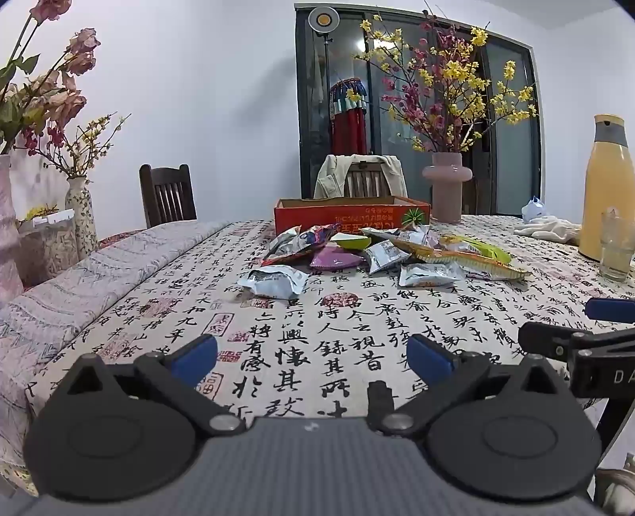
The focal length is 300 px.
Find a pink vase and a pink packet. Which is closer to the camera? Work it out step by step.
Pink vase: pixel (446, 172), depth ≈ 70.9 cm
Pink packet: pixel (329, 258), depth ≈ 40.5 cm
Comparison: 40.5 < 70.9
Answer: pink packet
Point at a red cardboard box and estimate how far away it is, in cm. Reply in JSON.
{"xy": [356, 212], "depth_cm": 56.8}
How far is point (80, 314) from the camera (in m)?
0.259
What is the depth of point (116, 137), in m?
0.743
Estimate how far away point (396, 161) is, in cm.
150.7
